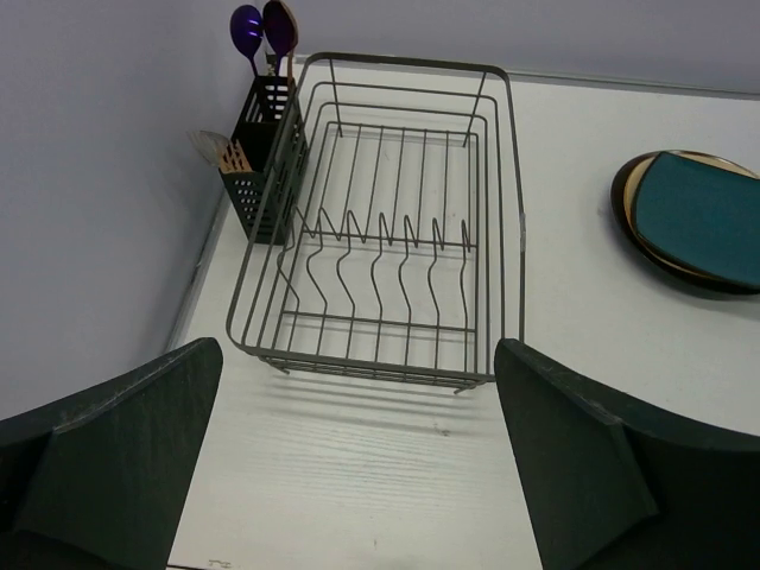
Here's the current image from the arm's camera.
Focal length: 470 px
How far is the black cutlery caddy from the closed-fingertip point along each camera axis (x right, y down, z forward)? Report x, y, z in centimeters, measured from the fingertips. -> -10.8, -18.6, 35.1
